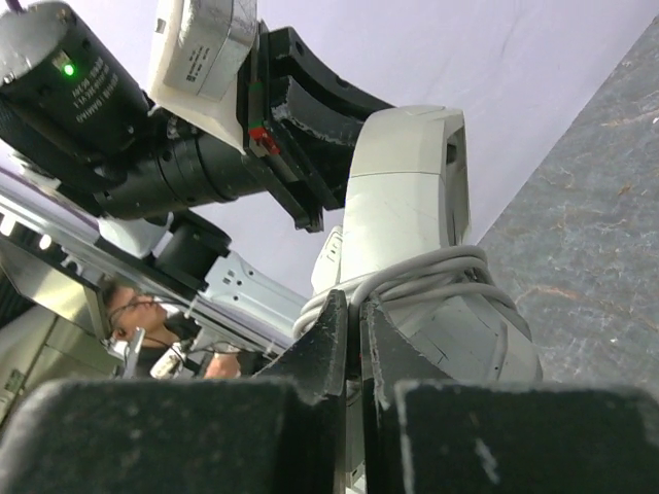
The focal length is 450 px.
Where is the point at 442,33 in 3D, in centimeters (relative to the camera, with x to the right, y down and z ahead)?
(18.6, -35.0, 71.6)

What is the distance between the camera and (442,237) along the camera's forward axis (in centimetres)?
16.0

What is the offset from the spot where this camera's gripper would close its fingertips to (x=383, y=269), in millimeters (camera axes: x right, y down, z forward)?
(9, -10, 0)

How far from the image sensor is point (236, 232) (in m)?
0.844

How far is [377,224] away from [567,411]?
5.49 inches

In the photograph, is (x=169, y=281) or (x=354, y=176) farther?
(x=169, y=281)

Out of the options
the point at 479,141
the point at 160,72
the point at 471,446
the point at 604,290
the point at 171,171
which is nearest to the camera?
the point at 471,446

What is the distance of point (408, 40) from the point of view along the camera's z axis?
2.371 feet

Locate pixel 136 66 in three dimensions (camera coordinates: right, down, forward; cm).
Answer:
(-29.5, -27.7, 70.1)

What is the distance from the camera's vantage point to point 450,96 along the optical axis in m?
0.748

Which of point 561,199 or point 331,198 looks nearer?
point 331,198

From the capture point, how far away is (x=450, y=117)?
199 millimetres

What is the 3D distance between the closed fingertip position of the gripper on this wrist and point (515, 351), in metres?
0.064

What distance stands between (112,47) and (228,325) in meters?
0.510

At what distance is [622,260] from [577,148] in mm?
255

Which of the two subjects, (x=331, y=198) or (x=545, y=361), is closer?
(x=331, y=198)

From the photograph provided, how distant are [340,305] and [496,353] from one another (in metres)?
0.065

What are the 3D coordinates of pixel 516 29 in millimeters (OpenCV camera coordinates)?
(307, -357, 706)

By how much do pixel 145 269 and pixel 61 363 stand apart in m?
4.960

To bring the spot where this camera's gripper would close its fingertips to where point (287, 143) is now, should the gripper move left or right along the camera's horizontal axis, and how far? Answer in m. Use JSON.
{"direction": "left", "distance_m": 0.029}

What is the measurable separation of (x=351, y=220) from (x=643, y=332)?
1.090 ft

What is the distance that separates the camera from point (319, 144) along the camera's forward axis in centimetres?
22.7

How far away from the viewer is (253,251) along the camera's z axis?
2.807 ft

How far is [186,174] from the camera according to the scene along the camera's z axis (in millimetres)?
252

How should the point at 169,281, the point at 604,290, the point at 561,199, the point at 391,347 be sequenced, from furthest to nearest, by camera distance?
the point at 561,199
the point at 169,281
the point at 604,290
the point at 391,347

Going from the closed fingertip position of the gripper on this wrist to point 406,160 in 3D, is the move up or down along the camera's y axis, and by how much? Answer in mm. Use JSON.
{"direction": "up", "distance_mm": 53}

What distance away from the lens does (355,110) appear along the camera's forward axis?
24.6 centimetres
